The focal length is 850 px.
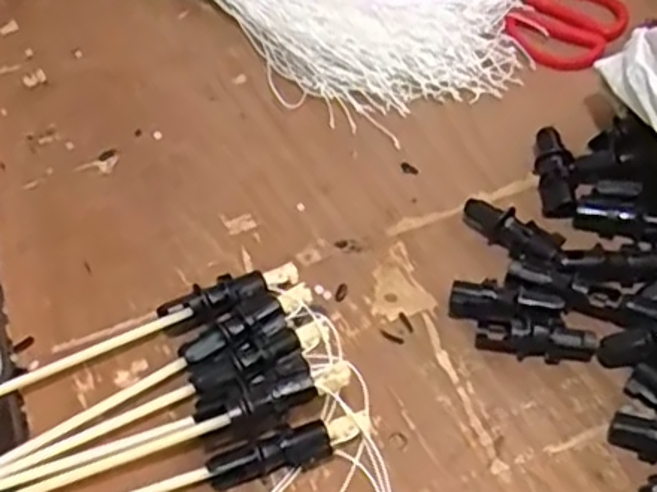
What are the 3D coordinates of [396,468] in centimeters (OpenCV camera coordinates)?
(3.7, 12.3, 46.6)

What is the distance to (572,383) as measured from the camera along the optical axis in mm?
496

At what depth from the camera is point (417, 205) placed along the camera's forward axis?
0.58m

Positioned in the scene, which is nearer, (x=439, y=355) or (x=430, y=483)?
(x=430, y=483)

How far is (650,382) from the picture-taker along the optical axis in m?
0.48

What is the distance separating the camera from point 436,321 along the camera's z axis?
0.52m

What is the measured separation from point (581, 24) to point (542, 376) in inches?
12.20

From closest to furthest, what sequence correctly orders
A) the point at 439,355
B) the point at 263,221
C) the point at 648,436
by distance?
1. the point at 648,436
2. the point at 439,355
3. the point at 263,221

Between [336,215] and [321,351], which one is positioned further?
[336,215]

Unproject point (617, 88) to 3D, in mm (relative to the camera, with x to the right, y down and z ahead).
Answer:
(188, -103, 561)

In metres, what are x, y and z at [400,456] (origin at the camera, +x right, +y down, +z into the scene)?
(0.040, 0.117, 0.470)

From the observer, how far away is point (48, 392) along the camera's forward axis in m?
0.50

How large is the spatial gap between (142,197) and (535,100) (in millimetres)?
294

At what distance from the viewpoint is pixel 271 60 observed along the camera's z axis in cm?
66.8

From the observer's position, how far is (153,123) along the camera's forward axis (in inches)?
25.13

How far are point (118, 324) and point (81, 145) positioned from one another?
6.56 inches

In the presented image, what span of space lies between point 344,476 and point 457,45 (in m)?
0.34

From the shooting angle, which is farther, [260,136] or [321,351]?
[260,136]

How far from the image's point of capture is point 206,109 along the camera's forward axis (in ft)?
2.13

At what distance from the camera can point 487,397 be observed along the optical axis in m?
0.49

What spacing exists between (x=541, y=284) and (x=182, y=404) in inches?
8.83

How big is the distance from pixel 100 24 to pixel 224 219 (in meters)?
0.25

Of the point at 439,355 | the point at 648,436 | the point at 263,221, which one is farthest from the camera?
the point at 263,221
